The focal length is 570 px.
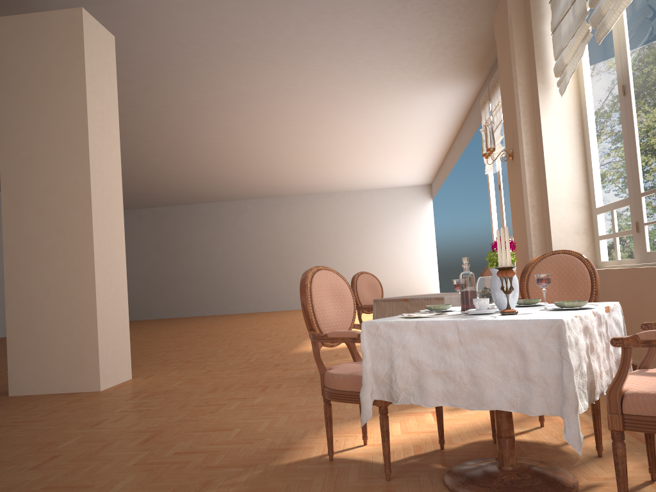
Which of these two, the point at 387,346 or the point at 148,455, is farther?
the point at 148,455

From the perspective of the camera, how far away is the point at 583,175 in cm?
494

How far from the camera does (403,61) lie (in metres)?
8.33

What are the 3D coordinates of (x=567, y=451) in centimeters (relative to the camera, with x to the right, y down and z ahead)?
(109, 90, 258)

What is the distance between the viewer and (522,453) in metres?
2.60

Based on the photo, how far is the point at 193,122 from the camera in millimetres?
10589

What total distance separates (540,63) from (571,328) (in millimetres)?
3895

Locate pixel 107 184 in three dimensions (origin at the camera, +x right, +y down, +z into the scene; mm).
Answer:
(-2187, -675, 5630)

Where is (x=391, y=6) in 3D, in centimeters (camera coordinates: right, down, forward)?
(73, -287, 660)

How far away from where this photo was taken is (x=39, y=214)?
17.5ft

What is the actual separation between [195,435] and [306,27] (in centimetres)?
535

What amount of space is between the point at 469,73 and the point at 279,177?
8294mm

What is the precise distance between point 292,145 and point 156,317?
1026cm

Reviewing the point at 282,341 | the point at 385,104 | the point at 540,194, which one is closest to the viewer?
the point at 540,194

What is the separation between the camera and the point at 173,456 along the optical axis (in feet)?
9.66

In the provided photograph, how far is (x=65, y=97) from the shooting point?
537 cm

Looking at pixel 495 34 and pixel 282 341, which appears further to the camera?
pixel 282 341

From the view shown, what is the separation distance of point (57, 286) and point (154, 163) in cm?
881

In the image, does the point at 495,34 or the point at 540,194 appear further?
the point at 495,34

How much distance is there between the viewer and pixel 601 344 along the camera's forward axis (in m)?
2.07

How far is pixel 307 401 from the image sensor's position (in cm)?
408

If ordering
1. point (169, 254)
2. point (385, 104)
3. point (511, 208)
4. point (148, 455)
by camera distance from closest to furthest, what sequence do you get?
point (148, 455)
point (511, 208)
point (385, 104)
point (169, 254)

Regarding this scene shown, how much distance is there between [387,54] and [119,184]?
13.9 feet
